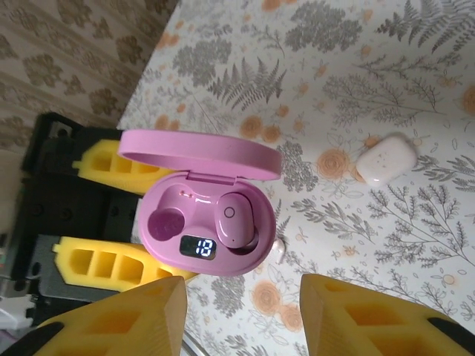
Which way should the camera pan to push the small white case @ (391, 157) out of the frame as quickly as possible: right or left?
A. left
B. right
A.
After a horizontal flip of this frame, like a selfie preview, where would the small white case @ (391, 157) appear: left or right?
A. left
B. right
A.
